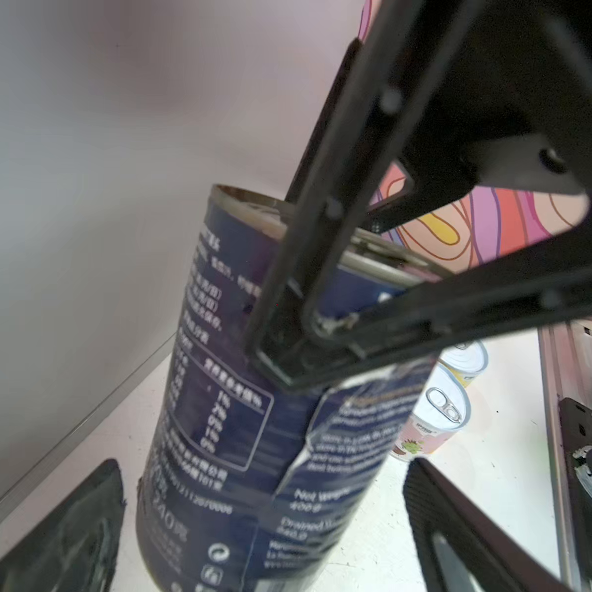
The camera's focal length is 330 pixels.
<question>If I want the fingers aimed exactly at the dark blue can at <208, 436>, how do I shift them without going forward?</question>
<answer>Move 0.013 m to the left and 0.021 m up.</answer>
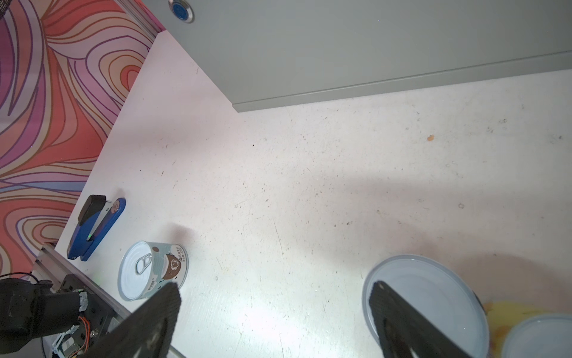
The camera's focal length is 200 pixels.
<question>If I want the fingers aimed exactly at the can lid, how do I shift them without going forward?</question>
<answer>Move 0.118 m to the right and 0.051 m down.</answer>
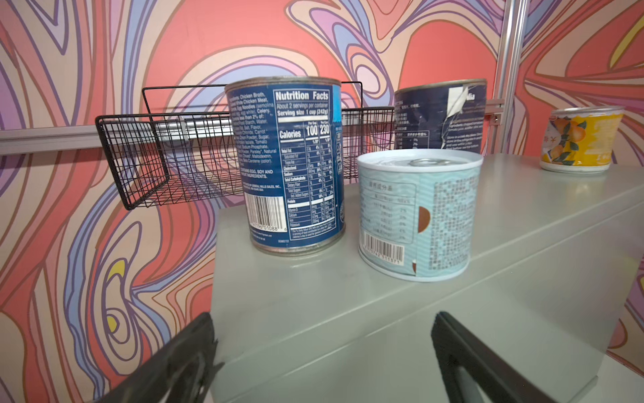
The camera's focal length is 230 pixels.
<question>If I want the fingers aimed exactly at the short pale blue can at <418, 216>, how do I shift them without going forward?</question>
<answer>Move 0.053 m to the right and 0.023 m up.</answer>
